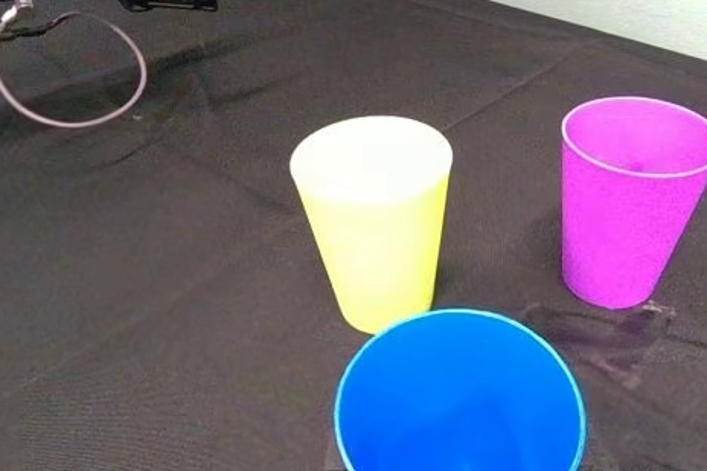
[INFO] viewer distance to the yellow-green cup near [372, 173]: 0.265m.
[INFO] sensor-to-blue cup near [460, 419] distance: 0.185m.
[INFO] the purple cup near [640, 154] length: 0.092m.
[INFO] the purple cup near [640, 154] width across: 0.053m.
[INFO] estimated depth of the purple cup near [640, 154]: 0.278m.
